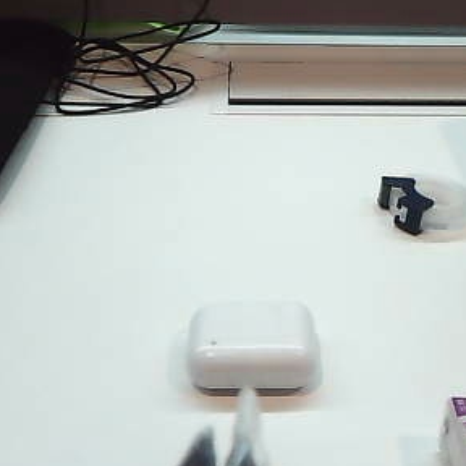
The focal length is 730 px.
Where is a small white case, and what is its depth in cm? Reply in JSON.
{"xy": [243, 343], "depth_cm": 30.8}
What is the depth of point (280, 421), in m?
0.299
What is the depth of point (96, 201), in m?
0.439
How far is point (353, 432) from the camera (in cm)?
29.5
